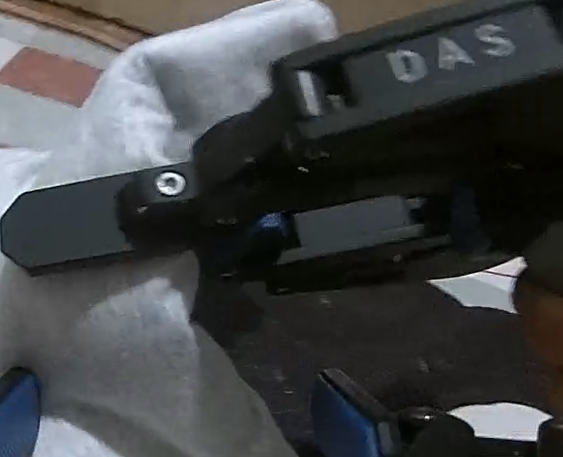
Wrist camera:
From the lens, pixel (11, 114) is about 14 inches away.
Measured from the camera, the closer of pixel (92, 203) and pixel (431, 355) is pixel (92, 203).
Looking at pixel (328, 320) and pixel (159, 278), the camera sits closer to pixel (159, 278).
The z-distance from the camera to pixel (138, 116) is 5 inches.
Judging by eye, pixel (426, 436) is 4 inches from the camera.
